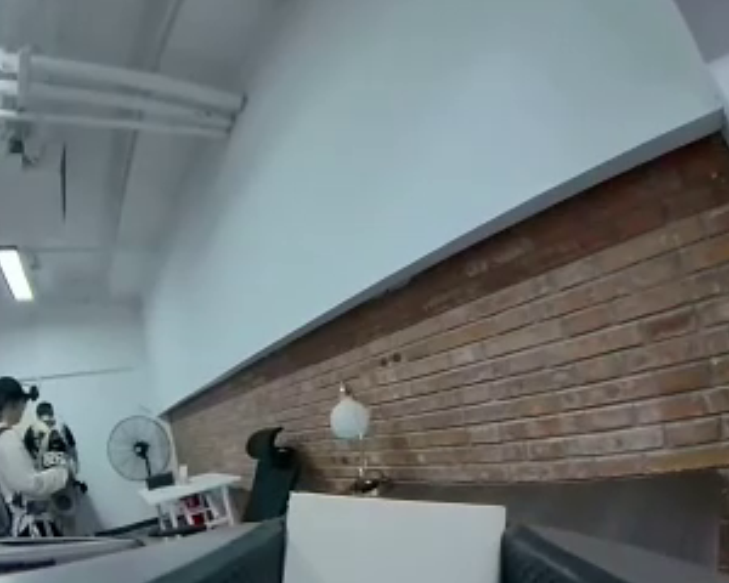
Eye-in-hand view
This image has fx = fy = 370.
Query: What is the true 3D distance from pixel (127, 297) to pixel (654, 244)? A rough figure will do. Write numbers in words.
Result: five hundred eighty-two centimetres
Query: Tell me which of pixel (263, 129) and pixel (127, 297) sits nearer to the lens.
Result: pixel (263, 129)
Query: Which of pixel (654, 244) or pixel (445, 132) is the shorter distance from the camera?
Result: pixel (654, 244)
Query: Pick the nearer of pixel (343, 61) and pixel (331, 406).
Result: pixel (343, 61)
